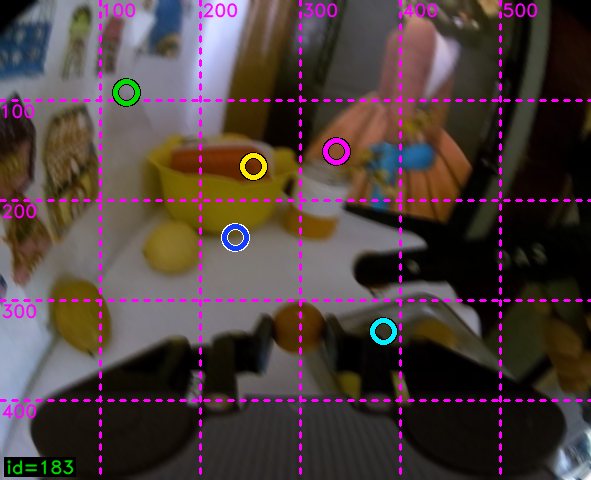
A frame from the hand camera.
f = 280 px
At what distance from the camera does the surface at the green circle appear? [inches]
8.3 inches
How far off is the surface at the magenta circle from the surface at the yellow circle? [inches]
18.0 inches
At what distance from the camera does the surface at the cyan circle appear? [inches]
11.2 inches
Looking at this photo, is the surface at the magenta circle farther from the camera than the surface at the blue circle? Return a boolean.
true
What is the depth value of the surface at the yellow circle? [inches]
12.7 inches
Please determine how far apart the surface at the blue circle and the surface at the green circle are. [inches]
9.4 inches
